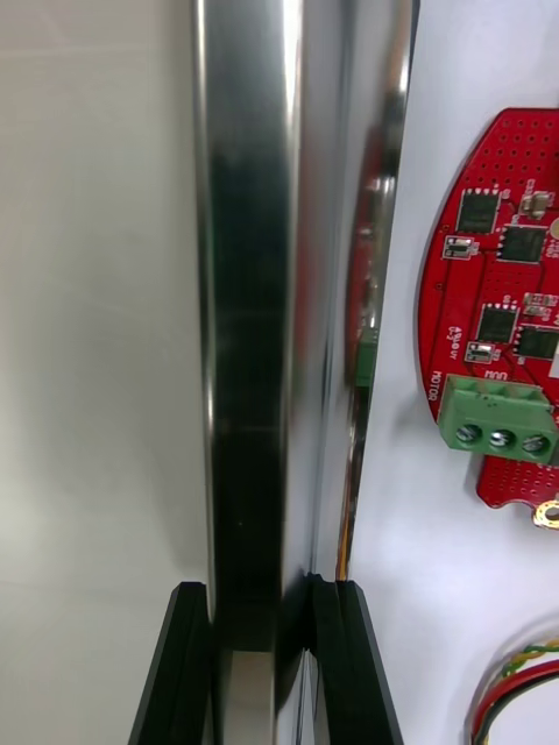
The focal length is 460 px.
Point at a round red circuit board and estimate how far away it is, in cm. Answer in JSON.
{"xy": [501, 303], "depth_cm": 7.9}
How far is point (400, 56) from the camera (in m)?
0.069
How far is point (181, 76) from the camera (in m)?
0.073
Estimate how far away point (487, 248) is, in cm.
7.7
